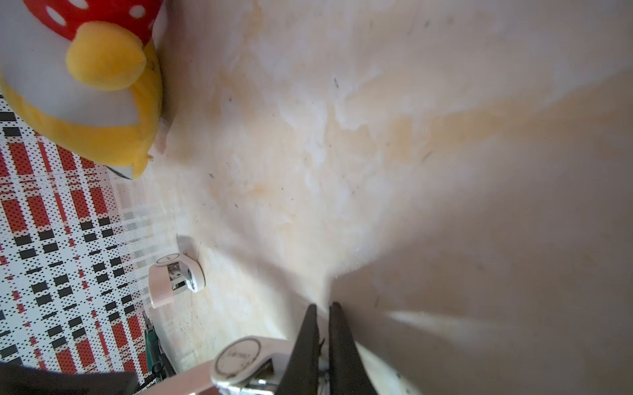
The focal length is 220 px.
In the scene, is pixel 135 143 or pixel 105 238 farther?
pixel 105 238

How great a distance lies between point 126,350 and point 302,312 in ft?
2.846

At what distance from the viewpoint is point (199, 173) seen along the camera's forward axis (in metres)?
0.168

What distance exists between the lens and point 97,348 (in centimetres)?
60.8

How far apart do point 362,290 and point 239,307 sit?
123 mm

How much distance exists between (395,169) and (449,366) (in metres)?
0.060

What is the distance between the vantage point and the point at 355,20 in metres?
0.066

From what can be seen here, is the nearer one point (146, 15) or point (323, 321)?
point (323, 321)

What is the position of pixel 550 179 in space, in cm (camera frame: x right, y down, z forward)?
(4.8, -0.3, 4.6)

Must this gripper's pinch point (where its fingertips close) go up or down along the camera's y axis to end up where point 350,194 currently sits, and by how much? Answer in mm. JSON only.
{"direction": "up", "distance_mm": 50}

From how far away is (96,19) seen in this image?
116 millimetres

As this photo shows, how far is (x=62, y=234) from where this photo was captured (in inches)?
22.00

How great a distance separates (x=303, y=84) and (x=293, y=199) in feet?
0.148

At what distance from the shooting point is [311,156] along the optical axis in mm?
89

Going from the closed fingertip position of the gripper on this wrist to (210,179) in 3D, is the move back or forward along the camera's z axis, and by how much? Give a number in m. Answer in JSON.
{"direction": "forward", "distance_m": 0.063}

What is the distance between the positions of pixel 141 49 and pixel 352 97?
0.436ft

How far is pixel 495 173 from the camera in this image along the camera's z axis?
0.052 meters

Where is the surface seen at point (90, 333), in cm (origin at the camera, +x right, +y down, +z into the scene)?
(-62.3, 35.6, 59.7)

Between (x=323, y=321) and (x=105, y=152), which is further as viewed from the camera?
(x=105, y=152)

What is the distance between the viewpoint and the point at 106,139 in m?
0.149

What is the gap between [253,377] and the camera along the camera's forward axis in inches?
3.74

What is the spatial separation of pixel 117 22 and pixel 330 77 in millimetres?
133

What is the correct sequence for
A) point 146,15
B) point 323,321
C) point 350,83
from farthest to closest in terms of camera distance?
point 146,15
point 323,321
point 350,83

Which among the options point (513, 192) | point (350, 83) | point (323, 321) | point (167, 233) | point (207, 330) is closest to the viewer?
point (513, 192)

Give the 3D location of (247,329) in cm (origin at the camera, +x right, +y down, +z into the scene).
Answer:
(-5.6, 9.7, 16.8)

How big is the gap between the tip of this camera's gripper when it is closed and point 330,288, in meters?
0.013

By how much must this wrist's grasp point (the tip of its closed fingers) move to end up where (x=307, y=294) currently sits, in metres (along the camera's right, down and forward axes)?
(-0.005, -0.004, 0.015)
